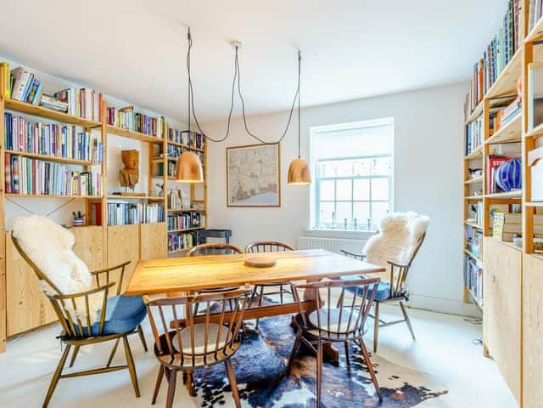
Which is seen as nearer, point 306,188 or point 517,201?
point 517,201

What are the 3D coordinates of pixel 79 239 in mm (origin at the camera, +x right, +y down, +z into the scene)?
(-1960, 359, 2965)

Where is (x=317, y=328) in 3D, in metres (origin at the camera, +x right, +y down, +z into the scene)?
(0.29, 0.78, 1.82)

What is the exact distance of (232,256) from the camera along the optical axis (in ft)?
8.44

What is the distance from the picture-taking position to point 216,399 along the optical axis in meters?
1.79

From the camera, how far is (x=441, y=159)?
10.8 ft

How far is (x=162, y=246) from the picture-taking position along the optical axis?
3924 millimetres

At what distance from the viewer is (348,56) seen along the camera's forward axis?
258cm

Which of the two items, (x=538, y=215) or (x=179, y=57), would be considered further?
(x=179, y=57)

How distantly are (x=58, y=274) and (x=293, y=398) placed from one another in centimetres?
166

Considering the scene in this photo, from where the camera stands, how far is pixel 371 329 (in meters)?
2.77

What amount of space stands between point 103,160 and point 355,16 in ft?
9.45

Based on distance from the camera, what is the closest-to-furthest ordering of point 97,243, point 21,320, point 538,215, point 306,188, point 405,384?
point 538,215, point 405,384, point 21,320, point 97,243, point 306,188

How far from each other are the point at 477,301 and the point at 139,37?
3.67 metres

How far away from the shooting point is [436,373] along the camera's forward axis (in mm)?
2066

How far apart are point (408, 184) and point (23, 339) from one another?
4.21 meters

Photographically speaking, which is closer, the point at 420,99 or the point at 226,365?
the point at 226,365

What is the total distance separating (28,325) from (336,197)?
11.6ft

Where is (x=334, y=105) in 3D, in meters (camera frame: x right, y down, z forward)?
(0.84, -1.30, 3.85)

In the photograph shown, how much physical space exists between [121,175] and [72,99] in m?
0.97

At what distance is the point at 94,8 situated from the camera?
1.94 meters

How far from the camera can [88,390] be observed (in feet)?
6.21

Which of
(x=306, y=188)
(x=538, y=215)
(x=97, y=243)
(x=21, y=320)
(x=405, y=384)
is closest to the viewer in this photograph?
(x=538, y=215)
